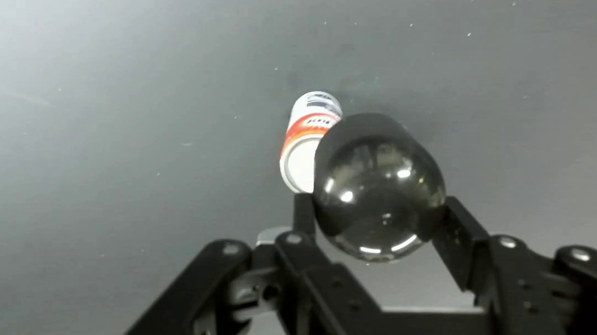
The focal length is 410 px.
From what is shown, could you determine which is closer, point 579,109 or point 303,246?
point 303,246

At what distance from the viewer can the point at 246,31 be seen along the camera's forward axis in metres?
0.400

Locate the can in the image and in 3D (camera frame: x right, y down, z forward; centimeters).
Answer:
[312, 124], at (1.0, -3.2, 30.6)

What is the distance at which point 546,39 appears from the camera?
39.2 centimetres

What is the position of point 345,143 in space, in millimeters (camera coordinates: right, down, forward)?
(18, -9, 158)

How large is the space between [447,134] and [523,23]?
124 mm

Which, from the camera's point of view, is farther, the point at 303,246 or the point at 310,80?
the point at 310,80

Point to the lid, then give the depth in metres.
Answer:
(379,183), 0.144 metres

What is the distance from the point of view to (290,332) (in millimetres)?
119

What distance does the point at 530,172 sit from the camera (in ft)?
1.465

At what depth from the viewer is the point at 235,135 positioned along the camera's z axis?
0.443 metres

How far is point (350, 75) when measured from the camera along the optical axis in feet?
1.353

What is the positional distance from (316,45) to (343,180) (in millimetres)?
283

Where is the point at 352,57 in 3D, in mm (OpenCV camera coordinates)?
(53, -110, 406)

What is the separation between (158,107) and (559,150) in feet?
1.414

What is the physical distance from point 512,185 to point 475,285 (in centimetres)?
37.1

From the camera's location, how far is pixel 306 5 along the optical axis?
0.389 metres

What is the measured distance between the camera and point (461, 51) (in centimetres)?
39.9

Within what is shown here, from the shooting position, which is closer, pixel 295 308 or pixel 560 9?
pixel 295 308
